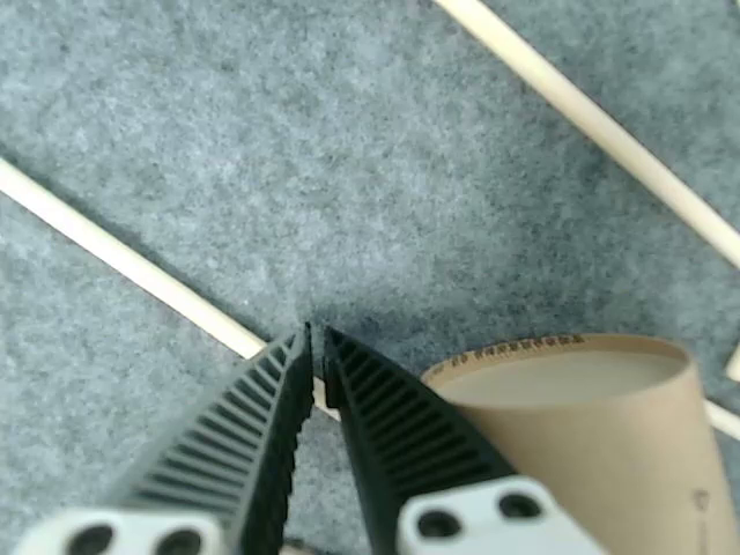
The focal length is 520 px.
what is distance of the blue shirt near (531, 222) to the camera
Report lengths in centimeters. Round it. I can't find the blue shirt in this picture.
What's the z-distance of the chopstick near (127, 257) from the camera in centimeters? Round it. roughly 12 centimetres
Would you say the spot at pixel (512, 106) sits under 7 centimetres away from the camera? no
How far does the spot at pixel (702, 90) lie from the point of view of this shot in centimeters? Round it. roughly 12 centimetres
